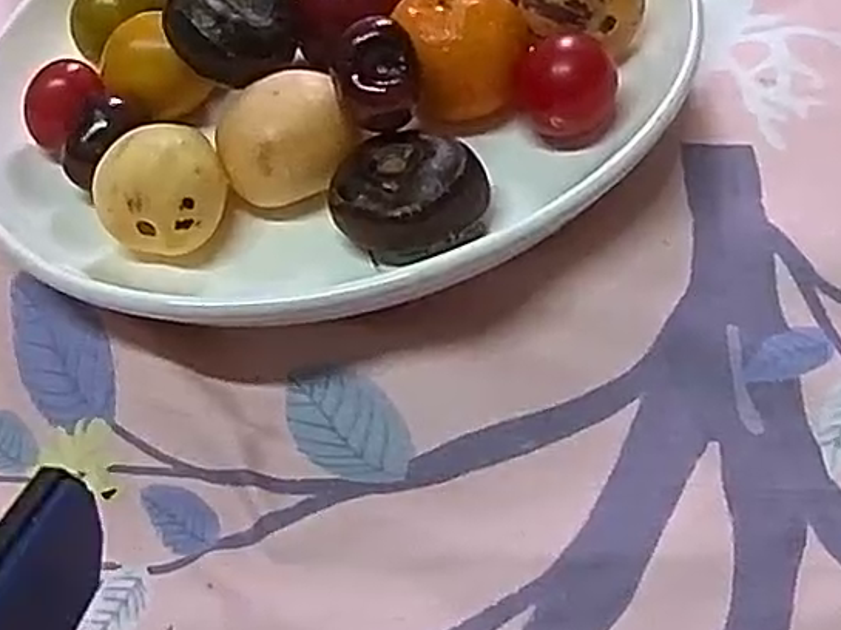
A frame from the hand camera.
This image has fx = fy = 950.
Prompt: Turning the photo upside down by flipping it top to bottom, on which side would the dark red fruit located at [567, 79] appear, left or right?
Response: Right.

Prompt: After mirroring the image top-to-bottom, is the white plate located at [241, 266] on the left or right side?
Response: Left.

